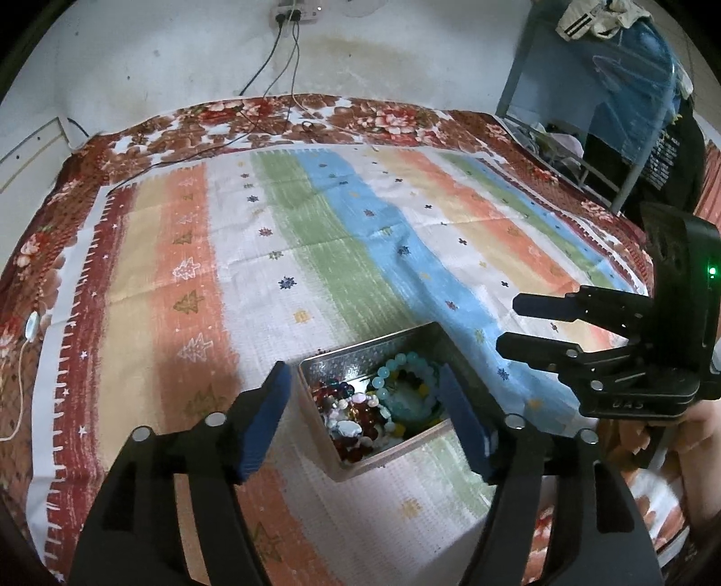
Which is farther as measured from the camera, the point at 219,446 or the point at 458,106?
the point at 458,106

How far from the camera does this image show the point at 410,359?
0.898 ft

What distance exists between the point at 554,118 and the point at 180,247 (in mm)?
2249

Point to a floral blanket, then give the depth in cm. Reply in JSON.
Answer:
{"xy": [388, 120], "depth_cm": 91.2}

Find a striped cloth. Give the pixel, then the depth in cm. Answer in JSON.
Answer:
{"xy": [316, 253], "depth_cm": 40.1}

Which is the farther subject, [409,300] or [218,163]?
[218,163]

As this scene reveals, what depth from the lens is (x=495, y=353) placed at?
331 mm

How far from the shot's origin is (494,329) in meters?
0.36

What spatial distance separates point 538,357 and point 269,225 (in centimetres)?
41.7

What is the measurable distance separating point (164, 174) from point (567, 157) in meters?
1.75

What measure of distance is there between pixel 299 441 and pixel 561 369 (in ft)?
0.71

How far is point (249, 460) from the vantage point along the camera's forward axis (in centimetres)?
6.5

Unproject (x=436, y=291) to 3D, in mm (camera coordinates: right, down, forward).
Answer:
(103, -9, 387)

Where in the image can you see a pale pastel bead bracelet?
(356, 424)

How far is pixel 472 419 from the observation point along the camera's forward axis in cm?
7.7

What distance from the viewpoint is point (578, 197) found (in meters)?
0.86

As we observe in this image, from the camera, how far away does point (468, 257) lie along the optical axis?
46.7cm

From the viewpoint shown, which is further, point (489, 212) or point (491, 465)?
point (489, 212)

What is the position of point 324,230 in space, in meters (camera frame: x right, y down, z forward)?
(-0.066, -0.112, 0.443)

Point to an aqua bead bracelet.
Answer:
[412, 363]

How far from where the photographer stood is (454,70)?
0.96 meters

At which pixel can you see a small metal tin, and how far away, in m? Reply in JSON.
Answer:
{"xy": [361, 356], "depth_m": 0.247}
